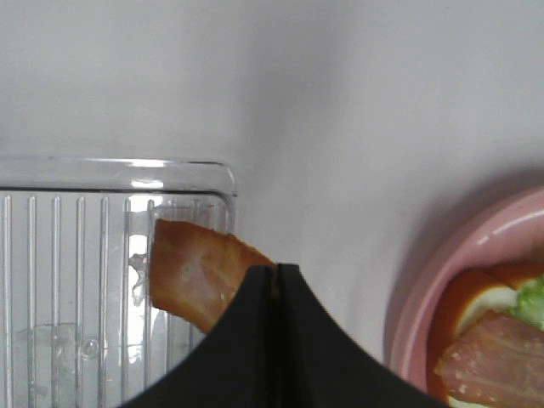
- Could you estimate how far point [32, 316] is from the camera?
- From where the picture was taken, point [32, 316] is about 207 mm away.
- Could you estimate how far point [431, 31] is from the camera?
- From where the picture was taken, point [431, 31] is about 222 mm away.
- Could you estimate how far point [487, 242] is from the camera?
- From where the picture was taken, point [487, 242] is about 232 mm away.
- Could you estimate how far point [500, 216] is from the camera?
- From where the picture was taken, point [500, 216] is about 216 mm away.
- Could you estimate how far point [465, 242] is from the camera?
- From where the picture was taken, point [465, 242] is about 222 mm away.
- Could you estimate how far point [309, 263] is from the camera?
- From where the picture was taken, point [309, 263] is about 226 mm away.
